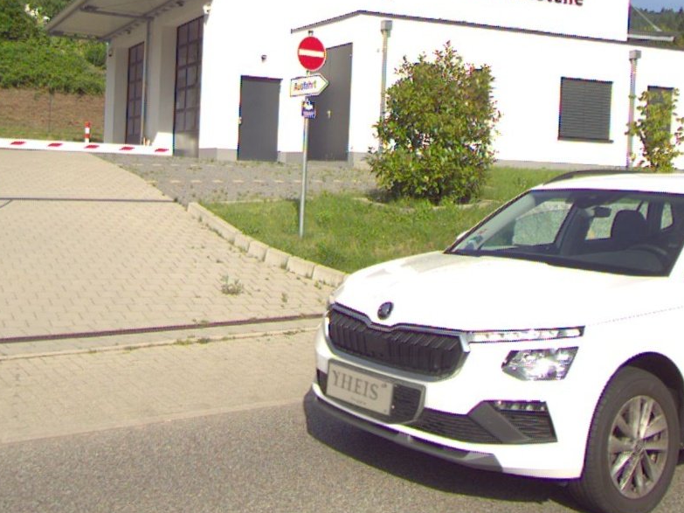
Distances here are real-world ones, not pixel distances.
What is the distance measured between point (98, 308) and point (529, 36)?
16.3 m

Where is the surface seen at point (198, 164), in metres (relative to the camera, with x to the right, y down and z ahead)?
(-2.82, -1.72, 16.63)

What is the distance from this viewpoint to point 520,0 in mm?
25641

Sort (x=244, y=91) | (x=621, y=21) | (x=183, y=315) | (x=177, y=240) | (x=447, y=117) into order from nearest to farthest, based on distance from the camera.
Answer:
(x=183, y=315) → (x=177, y=240) → (x=447, y=117) → (x=244, y=91) → (x=621, y=21)

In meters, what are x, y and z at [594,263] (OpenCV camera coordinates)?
(1.31, 0.02, 4.84)

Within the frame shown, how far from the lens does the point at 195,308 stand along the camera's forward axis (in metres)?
8.08

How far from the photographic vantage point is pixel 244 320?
24.8ft

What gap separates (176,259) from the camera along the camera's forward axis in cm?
956

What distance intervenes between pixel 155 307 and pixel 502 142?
1486 centimetres

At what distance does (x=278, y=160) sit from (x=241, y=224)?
809cm

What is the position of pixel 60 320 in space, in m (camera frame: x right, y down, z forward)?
(-2.43, 0.54, 7.24)

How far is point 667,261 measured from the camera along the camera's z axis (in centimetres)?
487

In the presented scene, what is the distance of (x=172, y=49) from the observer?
2625 cm

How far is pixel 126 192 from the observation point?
42.3 feet

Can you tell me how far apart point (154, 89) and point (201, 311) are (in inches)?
764

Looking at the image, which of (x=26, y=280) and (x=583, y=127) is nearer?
(x=26, y=280)

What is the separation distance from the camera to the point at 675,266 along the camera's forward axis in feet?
15.9

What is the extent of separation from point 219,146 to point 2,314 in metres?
14.8

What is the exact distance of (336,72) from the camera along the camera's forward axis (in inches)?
770

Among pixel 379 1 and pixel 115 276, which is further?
pixel 379 1

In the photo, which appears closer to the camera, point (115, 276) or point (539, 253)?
point (539, 253)

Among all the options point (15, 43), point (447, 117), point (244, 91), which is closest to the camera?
point (447, 117)

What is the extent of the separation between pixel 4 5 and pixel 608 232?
168ft
